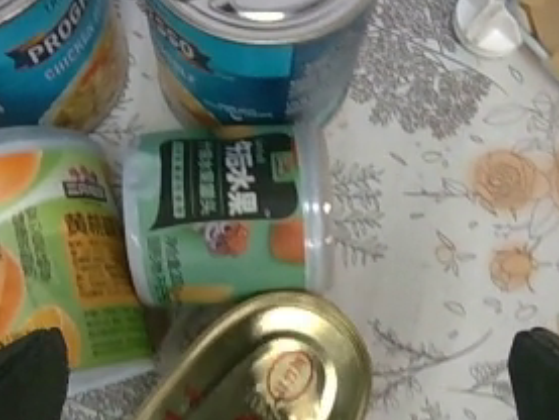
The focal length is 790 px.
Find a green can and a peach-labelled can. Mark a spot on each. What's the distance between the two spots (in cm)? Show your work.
Green can: pixel (227, 208), depth ≈ 26.9 cm
Peach-labelled can: pixel (15, 223), depth ≈ 25.9 cm
Offset in the image plane ≈ 6.9 cm
Depth offset = 26.9 − 25.9 = 1.0 cm
Total distance = √(offset in the image plane² + depth offset²) = √(6.9² + 1.0²) = 7.0 cm
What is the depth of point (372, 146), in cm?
34.7
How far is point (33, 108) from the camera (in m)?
0.289
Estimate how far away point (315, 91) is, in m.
0.288
